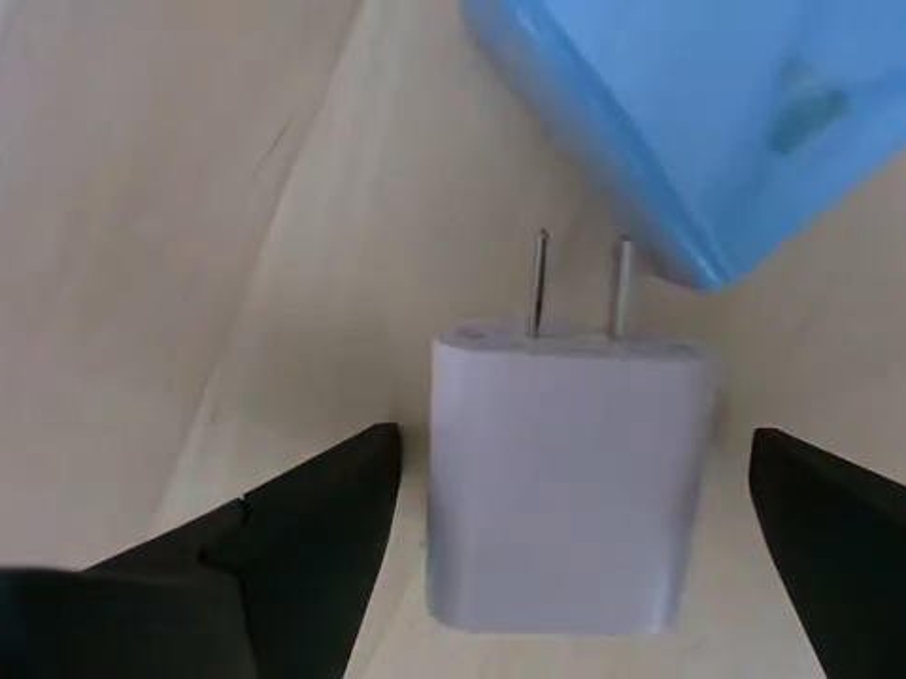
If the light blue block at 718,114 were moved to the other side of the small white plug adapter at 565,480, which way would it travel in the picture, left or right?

Left

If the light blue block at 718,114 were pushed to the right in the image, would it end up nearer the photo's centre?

No

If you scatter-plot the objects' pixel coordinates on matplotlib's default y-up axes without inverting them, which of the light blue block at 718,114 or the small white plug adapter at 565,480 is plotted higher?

The small white plug adapter

